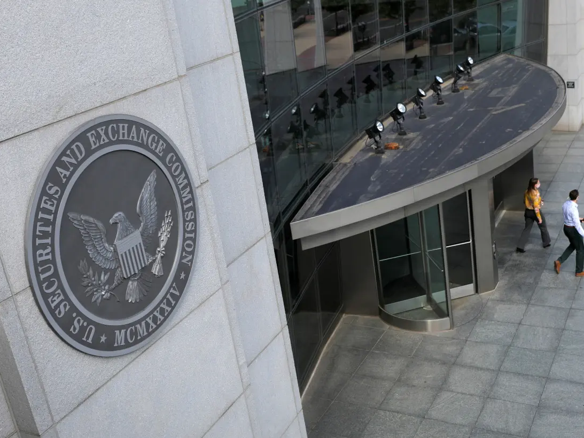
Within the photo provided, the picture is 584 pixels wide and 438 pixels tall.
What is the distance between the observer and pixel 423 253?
12.8m

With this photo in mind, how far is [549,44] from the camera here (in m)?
23.2

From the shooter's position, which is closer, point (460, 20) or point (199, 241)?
point (199, 241)

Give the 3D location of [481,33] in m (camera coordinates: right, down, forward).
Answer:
(5.18, -5.06, 19.26)

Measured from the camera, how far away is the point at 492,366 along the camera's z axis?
1152 cm

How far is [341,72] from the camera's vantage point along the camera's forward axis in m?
12.1

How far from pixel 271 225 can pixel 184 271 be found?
161 inches

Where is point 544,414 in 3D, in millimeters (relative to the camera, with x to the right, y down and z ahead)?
(3659, 2833, 10221)

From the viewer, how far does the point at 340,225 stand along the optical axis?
992 centimetres

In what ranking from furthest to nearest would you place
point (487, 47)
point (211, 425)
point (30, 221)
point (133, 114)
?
point (487, 47) → point (211, 425) → point (133, 114) → point (30, 221)

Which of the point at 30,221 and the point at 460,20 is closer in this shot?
the point at 30,221

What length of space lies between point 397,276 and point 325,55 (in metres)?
4.49

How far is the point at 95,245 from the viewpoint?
15.4ft

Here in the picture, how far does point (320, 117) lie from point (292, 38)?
1675 mm

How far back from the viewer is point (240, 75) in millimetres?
6835

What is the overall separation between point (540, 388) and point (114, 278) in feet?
26.5

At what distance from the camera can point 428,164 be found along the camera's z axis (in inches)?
446

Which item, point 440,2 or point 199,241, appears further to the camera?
point 440,2

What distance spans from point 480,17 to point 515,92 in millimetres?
4689

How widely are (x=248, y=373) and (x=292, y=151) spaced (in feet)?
14.5

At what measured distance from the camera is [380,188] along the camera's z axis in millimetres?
10648

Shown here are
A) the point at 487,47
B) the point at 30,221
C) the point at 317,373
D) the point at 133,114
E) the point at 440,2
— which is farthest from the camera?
the point at 487,47

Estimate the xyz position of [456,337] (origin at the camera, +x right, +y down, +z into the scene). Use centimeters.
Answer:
(292, 211, 1250)
